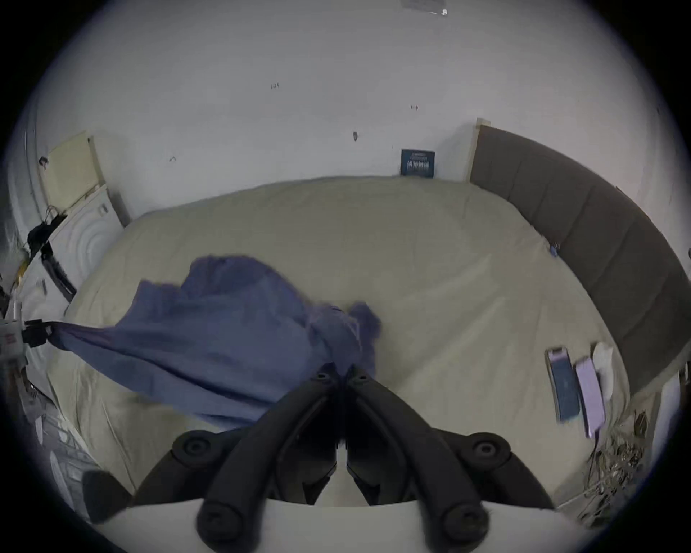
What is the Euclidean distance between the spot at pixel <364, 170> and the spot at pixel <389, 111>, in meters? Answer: 0.318 m
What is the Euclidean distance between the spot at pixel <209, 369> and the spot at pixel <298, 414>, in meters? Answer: 0.262 m
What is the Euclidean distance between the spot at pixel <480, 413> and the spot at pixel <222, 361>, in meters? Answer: 0.374 m
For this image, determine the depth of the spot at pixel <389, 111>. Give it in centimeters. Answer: 70.2 cm
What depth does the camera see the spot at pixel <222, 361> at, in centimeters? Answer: 24.9 cm
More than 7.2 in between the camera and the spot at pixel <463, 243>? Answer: Yep
